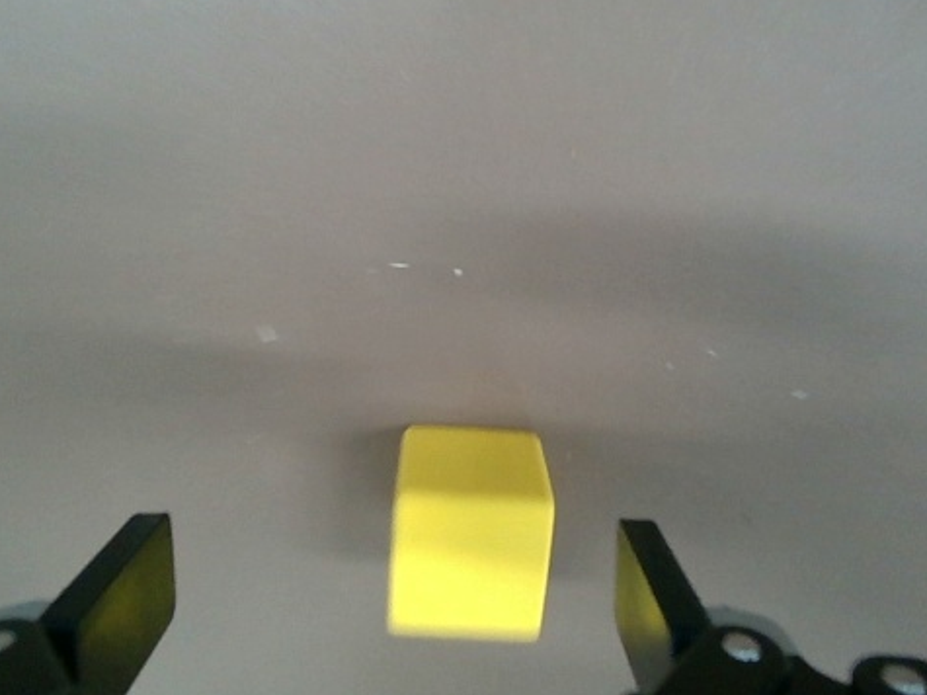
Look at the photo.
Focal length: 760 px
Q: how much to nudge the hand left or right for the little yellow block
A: right 1.9 centimetres
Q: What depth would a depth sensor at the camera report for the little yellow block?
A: 23.2 centimetres
